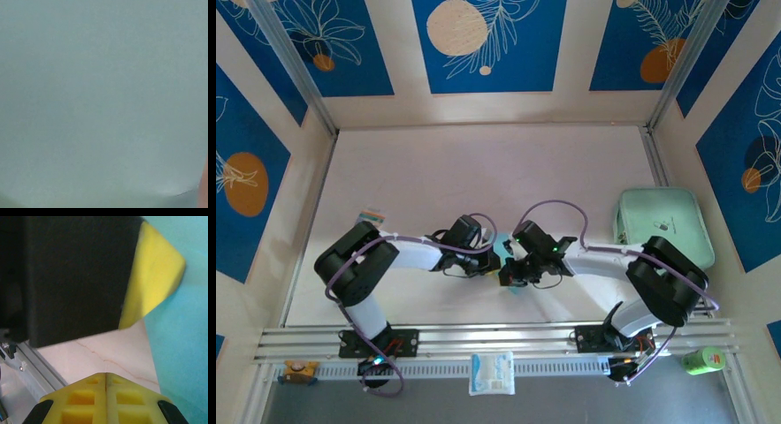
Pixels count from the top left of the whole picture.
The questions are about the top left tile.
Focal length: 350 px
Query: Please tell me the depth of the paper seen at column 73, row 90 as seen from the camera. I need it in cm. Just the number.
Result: 7.0
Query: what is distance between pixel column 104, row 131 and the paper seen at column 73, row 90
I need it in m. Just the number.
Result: 0.015
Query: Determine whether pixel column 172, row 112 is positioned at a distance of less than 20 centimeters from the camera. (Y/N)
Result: Y
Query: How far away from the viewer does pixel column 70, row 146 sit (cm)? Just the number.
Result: 7.3
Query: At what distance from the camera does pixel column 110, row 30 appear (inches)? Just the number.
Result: 2.9
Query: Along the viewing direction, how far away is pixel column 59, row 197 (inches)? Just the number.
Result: 2.9
